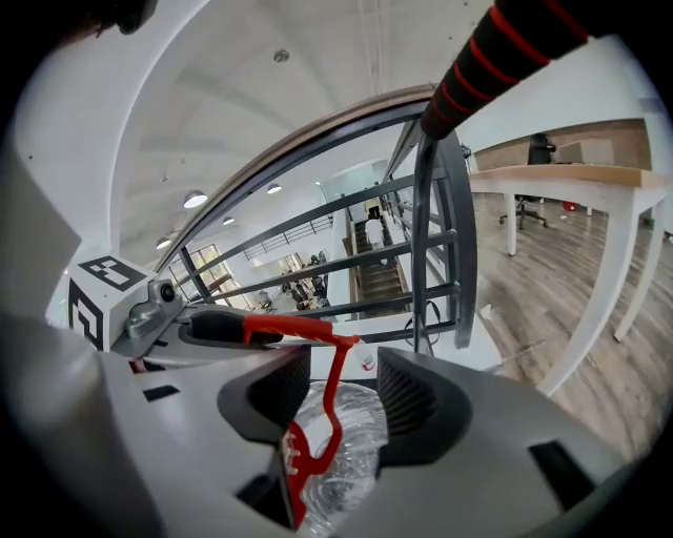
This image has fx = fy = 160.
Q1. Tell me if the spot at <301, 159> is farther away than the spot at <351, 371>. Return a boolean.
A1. false

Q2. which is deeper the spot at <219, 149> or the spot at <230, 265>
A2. the spot at <230, 265>

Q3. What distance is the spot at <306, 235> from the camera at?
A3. 721 cm

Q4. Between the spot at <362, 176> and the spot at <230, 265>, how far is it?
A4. 776 cm

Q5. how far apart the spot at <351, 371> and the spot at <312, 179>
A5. 677 cm

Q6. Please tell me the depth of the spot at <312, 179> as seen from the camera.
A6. 592 cm

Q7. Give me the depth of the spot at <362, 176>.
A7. 594 cm

